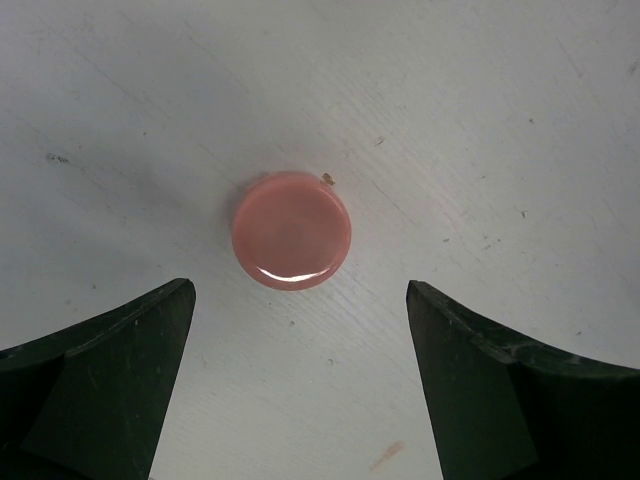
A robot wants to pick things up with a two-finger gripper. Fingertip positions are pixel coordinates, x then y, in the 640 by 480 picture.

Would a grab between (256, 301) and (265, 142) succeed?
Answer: Yes

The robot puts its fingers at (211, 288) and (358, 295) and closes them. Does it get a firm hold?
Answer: No

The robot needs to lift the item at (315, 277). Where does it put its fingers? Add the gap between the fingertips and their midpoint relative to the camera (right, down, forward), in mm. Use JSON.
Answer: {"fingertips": [[211, 245], [370, 213]], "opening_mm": 78, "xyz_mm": [-10, -7, 190]}

